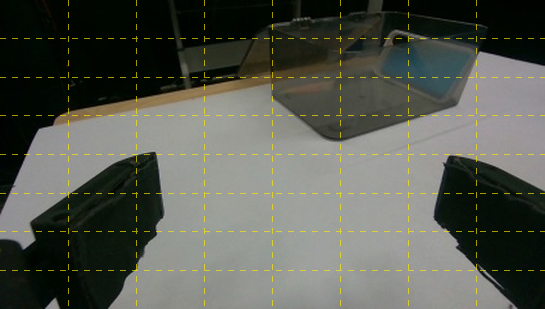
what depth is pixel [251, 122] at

14.1 inches from the camera.

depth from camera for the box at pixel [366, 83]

Depth: 11.3 inches.

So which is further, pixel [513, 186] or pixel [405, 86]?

The more distant is pixel [405, 86].

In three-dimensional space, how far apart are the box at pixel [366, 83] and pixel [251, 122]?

5.8 inches or so.

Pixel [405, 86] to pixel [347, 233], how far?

About 7.8 inches apart.

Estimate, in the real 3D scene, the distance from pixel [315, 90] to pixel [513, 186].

Just about 10.1 inches.

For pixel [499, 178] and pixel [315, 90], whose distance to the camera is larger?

Pixel [315, 90].

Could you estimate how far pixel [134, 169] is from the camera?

Looks like 3.1 inches.

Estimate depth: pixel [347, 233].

Pixel [347, 233] sits about 8.3 inches away.

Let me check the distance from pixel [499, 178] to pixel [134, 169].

It comes to 3.8 inches.

